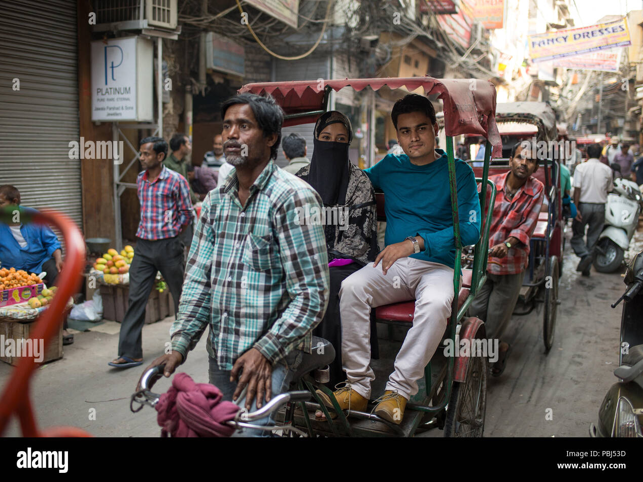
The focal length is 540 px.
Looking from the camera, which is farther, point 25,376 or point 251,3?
point 251,3

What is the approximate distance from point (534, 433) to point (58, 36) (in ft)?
22.6

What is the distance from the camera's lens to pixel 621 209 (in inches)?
373

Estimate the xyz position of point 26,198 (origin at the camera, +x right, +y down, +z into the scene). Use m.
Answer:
(-3.59, -0.51, 6.62)

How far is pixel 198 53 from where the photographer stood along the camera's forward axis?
9248 mm

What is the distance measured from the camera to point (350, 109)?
1469 cm

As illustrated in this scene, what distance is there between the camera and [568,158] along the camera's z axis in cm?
817

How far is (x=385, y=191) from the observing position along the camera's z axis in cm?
352

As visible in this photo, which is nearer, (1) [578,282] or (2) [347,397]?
(2) [347,397]

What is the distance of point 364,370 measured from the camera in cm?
290

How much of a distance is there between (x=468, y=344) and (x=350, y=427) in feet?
2.92

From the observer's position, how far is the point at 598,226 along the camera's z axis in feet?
31.5

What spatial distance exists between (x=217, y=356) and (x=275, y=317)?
287 millimetres

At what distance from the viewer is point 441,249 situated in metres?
3.07

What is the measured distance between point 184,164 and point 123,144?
3.63 ft

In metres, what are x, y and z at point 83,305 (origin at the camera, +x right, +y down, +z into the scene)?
(-2.83, 0.77, 6.48)

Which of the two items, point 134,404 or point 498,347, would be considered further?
point 498,347

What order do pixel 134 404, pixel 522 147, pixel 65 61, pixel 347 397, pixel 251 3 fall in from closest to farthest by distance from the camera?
1. pixel 347 397
2. pixel 134 404
3. pixel 522 147
4. pixel 65 61
5. pixel 251 3

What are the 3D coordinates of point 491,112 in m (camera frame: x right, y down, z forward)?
(1.04, -0.79, 3.34)

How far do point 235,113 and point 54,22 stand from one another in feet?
19.3

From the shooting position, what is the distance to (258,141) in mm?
2181

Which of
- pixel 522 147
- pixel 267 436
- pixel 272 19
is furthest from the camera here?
pixel 272 19

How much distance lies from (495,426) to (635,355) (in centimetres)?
160
